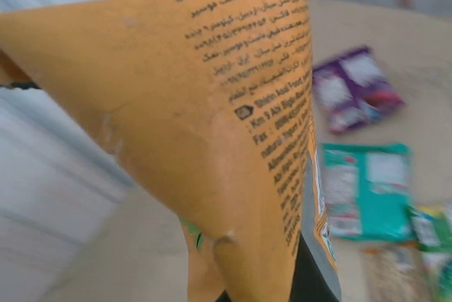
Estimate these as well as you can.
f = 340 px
Q1. If the wrist camera rolled 180 degrees about its lens axis, on which side of the yellow packet seen at column 187, row 80 would the teal packet seen at column 366, row 178 appear, left or right? Format: JSON
A1. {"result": "left"}

Q2. With y measured upward from the image's bottom edge, which of the teal packet seen at column 366, row 178 or the yellow packet seen at column 187, row 80 comes first when sorting by y descending? Format: JSON
A2. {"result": "the yellow packet"}

Q3. Scanning the image like a line of English text, which would you come to first, the teal packet seen at column 366, row 178 or the yellow packet seen at column 187, row 80? Format: JSON
A3. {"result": "the yellow packet"}

Q4. A robot reported the teal packet seen at column 366, row 178 as the less distant object compared with the yellow packet seen at column 187, row 80. Was that report accurate? Format: JSON
A4. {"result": "no"}

Q5. By the rule that equal-sized things look smaller with distance, which of two equal-sized objects at these positions would seem largest, the teal packet seen at column 366, row 178 or the yellow packet seen at column 187, row 80? Format: JSON
A5. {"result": "the yellow packet"}

